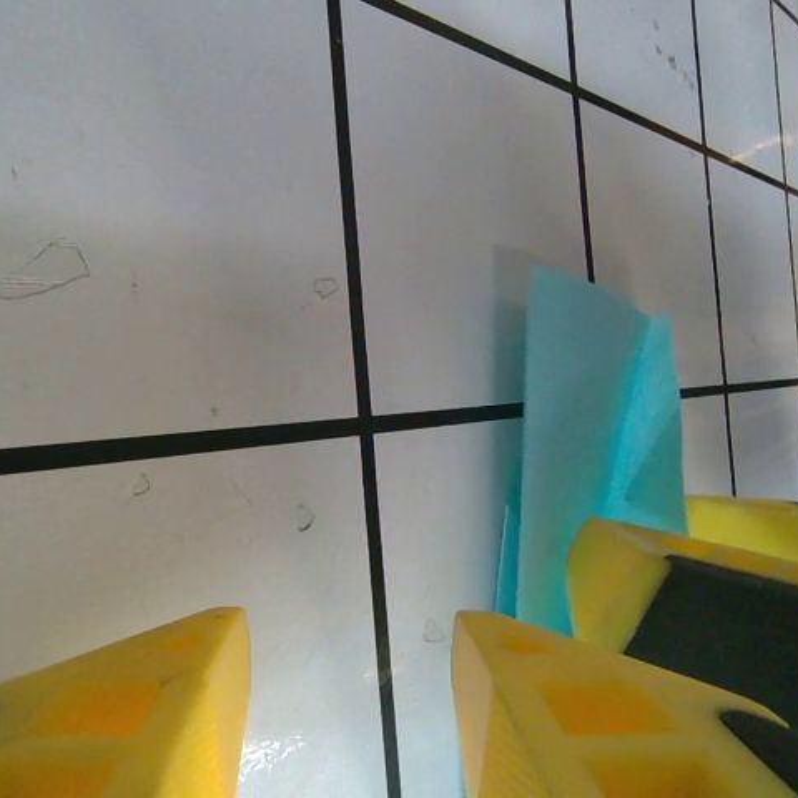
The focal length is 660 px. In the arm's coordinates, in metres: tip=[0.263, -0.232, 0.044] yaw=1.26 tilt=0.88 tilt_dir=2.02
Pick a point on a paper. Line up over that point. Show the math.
Paper: at (592, 433)
Going straight down, the gripper lands at: (223, 604)
Offset right in the picture ≈ 0.122 m
Offset up in the picture ≈ 0.035 m
Picture right, in the arm's axes = (cos(yaw), sin(yaw)) = (cos(1.26), sin(1.26)) = (0.306, 0.952)
Picture up, in the arm's axes = (-sin(yaw), cos(yaw)) = (-0.952, 0.306)
Move = offset right · picture right + offset up · picture up = 0.122 · (0.306, 0.952) + 0.035 · (-0.952, 0.306) = (0.004, 0.127) m
Goal = tip + move = (0.263, -0.232) + (0.004, 0.127) = (0.267, -0.105) m
Distance to move = √(0.004² + 0.127²) = 0.127 m
Lined up to begin with (within 0.02 m)? 0.127 ≥ 0.02, so no
